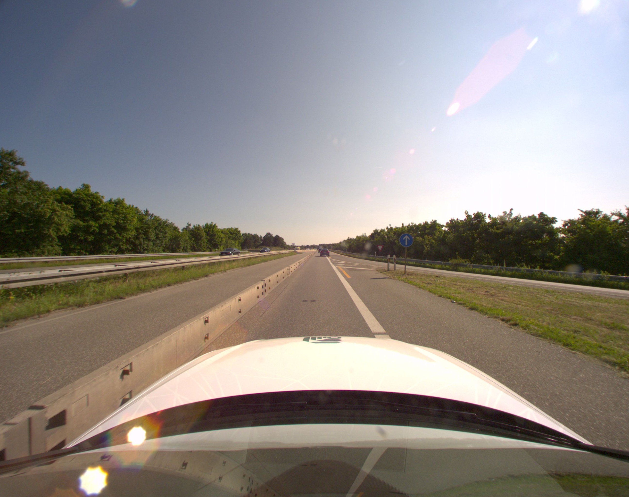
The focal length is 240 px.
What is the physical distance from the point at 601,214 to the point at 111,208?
1905 inches

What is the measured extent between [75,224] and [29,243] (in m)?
4.16

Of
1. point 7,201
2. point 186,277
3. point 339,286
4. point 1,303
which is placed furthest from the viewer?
point 7,201

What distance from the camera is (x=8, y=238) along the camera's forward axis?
24210mm

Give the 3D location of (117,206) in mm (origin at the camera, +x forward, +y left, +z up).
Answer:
(29173, 24961, 4927)

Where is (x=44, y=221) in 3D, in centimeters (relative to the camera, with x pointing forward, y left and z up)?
(2118, 2470, 229)

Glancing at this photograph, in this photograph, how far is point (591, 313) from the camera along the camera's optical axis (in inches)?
213

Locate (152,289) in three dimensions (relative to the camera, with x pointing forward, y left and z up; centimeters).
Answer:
(890, 631, -158)

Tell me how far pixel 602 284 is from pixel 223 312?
19363mm

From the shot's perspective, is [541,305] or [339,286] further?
[339,286]

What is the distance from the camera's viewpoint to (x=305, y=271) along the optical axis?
15260mm

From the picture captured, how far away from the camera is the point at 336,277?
12.0 meters

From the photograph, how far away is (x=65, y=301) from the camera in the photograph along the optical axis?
6297 millimetres

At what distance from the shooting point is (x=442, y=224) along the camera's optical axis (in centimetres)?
3563

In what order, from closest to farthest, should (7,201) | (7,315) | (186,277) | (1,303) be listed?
(7,315) < (1,303) < (186,277) < (7,201)

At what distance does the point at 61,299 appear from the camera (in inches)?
247

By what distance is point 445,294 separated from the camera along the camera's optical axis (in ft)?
23.7

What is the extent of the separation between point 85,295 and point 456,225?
3298 cm

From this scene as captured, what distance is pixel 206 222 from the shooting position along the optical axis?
202ft

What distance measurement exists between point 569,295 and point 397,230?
125 ft

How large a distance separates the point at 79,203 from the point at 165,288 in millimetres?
26005

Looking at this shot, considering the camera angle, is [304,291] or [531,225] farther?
[531,225]

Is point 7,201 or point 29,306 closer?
point 29,306
